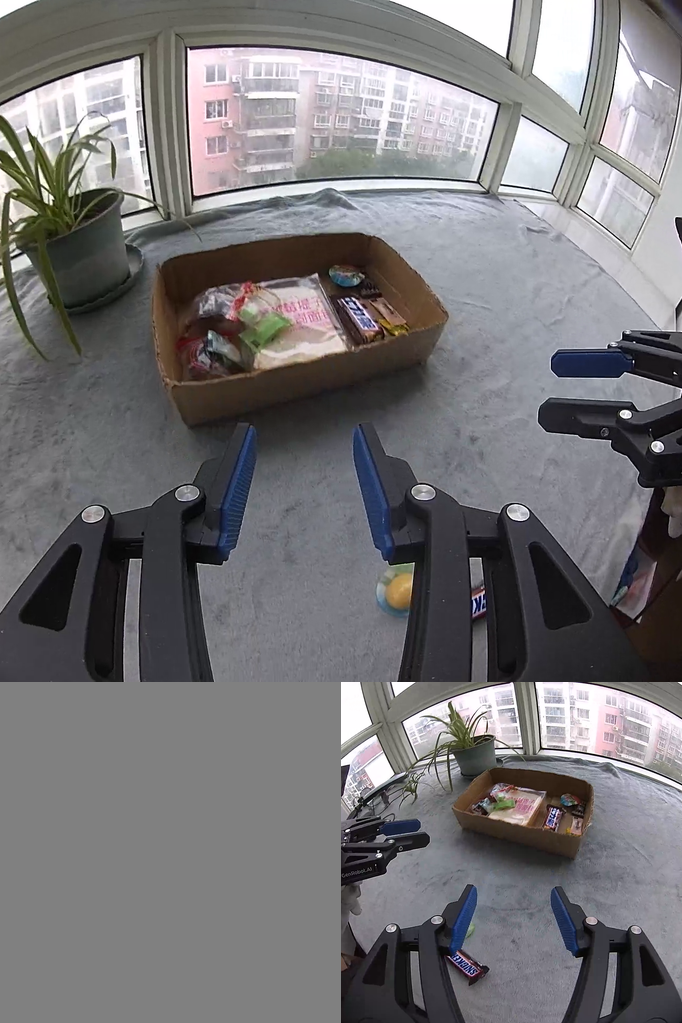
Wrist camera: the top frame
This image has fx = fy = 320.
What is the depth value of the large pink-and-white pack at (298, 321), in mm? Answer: The depth is 293 mm.
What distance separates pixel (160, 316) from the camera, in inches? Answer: It's about 10.2 in away.
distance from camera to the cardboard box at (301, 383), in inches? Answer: The depth is 10.0 in.
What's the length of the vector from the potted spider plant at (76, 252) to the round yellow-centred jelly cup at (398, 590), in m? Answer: roughly 0.429 m
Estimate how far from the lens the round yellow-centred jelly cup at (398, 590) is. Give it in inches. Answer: Its depth is about 6.7 in.
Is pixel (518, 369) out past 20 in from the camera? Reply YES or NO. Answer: NO
